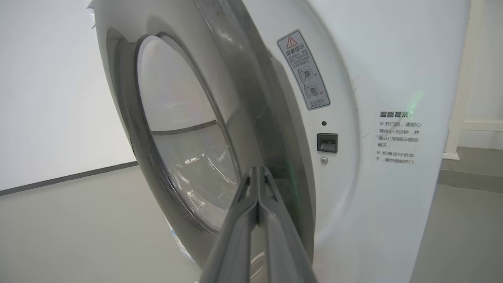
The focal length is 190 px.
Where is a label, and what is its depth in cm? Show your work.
Pixel: (292, 44)
Edge pixels: (287, 34), (321, 106)
Span in the image = √((321 − 287)² + (106 − 34)²) = 80 px
Real span ≈ 8.2 cm
Distance from the camera = focal length × real span / span in the image = 190 × 8.2 / 80 = 19.5 cm
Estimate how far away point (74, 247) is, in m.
0.760
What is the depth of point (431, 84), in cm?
13.6
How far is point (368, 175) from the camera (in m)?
0.186
